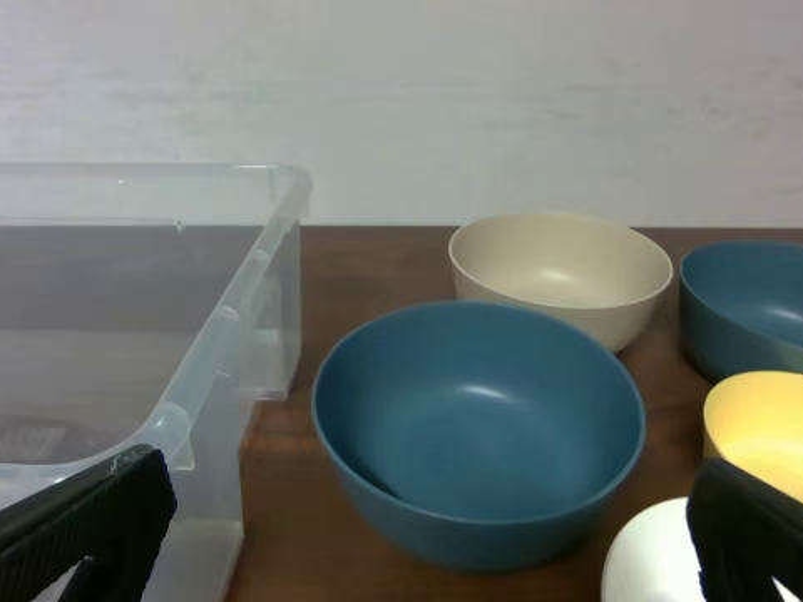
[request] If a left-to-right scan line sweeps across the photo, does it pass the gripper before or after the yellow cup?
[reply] before
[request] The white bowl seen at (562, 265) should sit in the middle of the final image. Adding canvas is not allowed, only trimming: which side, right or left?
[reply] left
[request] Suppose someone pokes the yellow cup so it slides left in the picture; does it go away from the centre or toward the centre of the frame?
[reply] toward the centre
